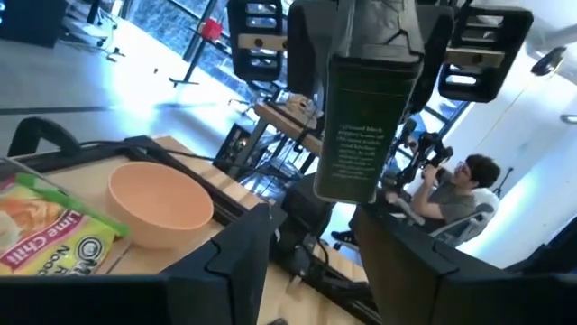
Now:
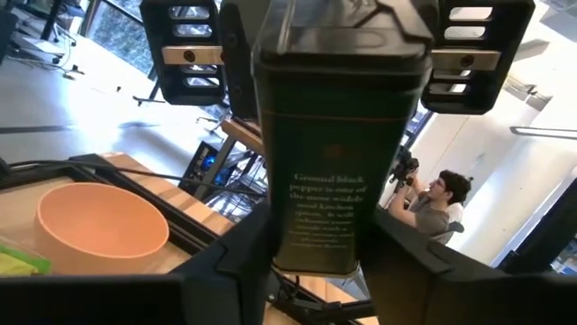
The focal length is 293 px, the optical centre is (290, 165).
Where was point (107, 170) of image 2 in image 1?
[158, 151]
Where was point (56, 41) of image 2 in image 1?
[100, 24]
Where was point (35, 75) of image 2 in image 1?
[82, 58]
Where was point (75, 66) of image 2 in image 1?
[116, 48]
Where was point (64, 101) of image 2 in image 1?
[107, 83]
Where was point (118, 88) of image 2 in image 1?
[155, 70]
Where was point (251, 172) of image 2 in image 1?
[281, 155]
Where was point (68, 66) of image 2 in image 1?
[111, 48]
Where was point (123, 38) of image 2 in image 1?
[159, 19]
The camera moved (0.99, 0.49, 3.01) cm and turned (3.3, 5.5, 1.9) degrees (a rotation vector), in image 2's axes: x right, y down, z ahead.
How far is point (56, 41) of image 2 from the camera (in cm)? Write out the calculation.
In image 1: (100, 24)
Lens distortion: small
With the camera's turn undone = (100, 24) rotated by (-3.3, -5.5, -1.9) degrees = (58, 42)
Disparity in x = 58 − 56 = 2 px, too small to triangulate
Depth ≈ 368.0 cm
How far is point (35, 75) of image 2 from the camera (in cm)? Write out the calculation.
In image 1: (82, 58)
Lens distortion: small
With the camera's turn undone = (82, 58) rotated by (-3.3, -5.5, -1.9) degrees = (38, 77)
Disparity in x = 38 − 35 = 3 px, too small to triangulate
Depth ≈ 288.1 cm
